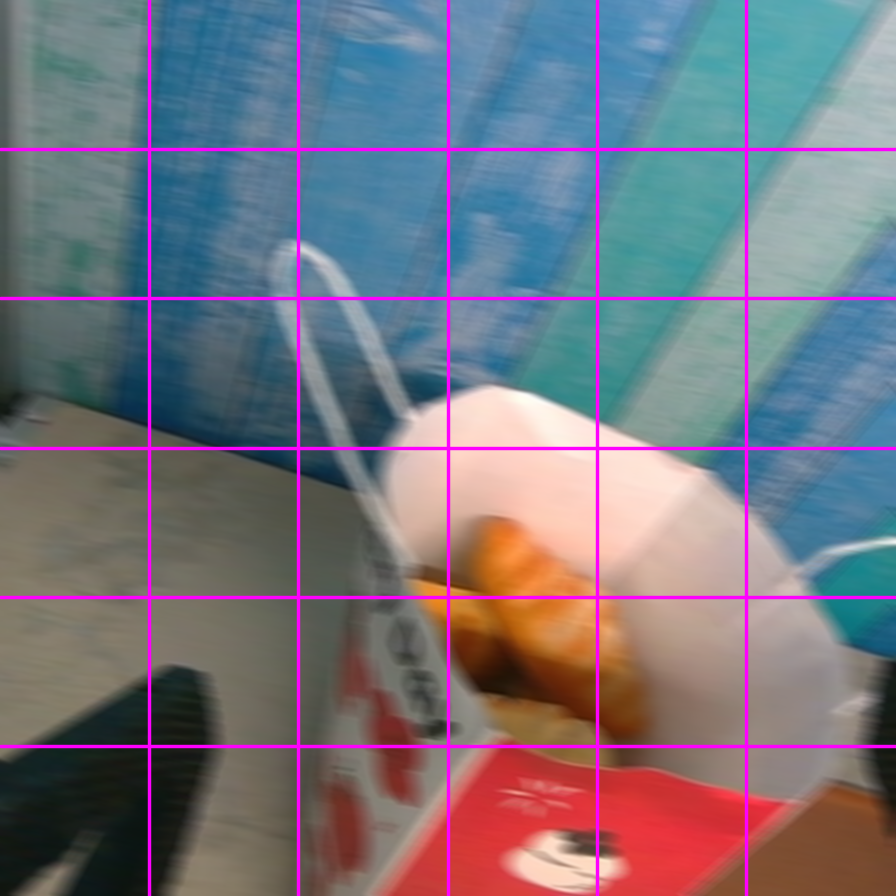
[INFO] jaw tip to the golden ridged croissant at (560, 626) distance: 28 centimetres.
